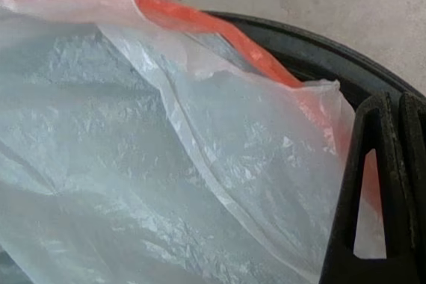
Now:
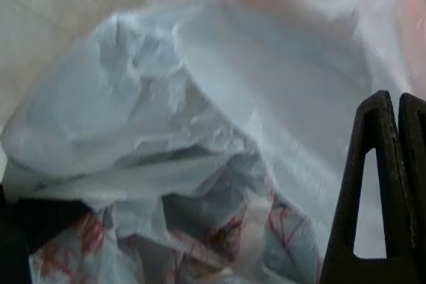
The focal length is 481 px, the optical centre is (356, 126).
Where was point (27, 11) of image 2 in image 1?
out of view
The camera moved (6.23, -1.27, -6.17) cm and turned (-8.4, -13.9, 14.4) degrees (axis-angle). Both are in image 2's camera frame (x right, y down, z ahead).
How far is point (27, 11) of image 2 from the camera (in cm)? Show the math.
Same point in image 1: out of view, so can't triangulate
Depth ≈ 58.4 cm
